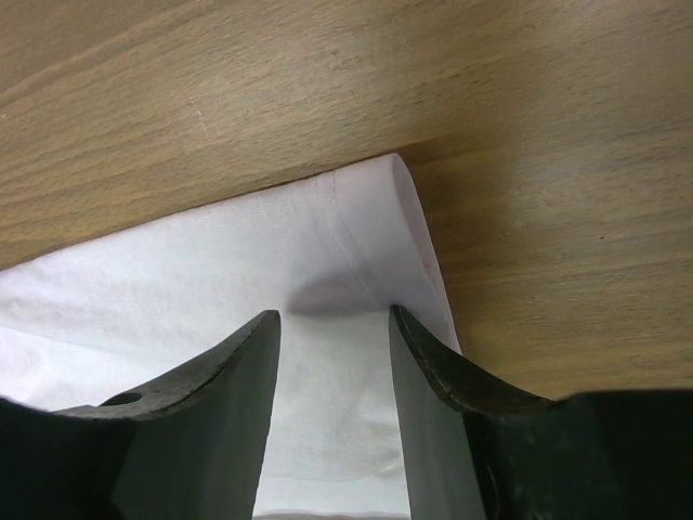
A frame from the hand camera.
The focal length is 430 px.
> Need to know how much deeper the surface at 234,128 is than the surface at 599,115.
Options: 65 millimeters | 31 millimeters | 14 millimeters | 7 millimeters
31 millimeters
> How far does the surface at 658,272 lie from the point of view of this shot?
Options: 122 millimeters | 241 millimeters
122 millimeters
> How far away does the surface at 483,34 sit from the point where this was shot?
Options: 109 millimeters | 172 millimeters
109 millimeters
